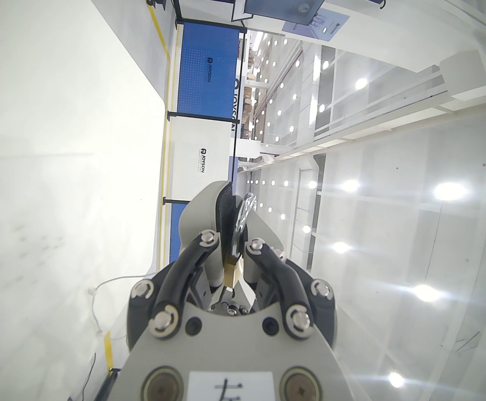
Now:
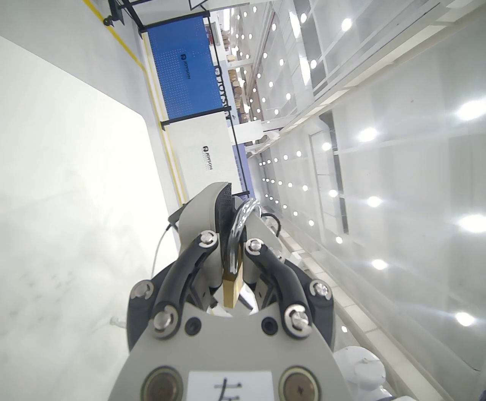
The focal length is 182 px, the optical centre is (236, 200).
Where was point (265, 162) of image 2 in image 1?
[252, 181]
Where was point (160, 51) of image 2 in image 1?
[188, 46]
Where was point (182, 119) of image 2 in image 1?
[189, 115]
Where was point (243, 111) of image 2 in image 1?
[247, 127]
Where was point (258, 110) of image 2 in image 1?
[261, 131]
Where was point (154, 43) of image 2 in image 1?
[187, 37]
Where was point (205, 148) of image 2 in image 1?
[203, 150]
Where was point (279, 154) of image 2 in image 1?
[268, 178]
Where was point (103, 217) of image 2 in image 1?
[104, 190]
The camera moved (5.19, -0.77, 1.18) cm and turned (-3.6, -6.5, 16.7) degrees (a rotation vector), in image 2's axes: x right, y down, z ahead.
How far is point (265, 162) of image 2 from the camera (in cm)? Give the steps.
Match in image 1: (252, 181)
Lens distortion: small
Corrected for the turn = (252, 181) rotated by (3.6, 6.5, -16.7) degrees = (265, 162)
Disparity in x = 265 − 265 = 0 px, too small to triangulate
Estimated depth ≈ 713.6 cm
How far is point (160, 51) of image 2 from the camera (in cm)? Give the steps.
Match in image 1: (188, 46)
Lens distortion: too large to triangulate
Estimated depth ≈ 278.3 cm
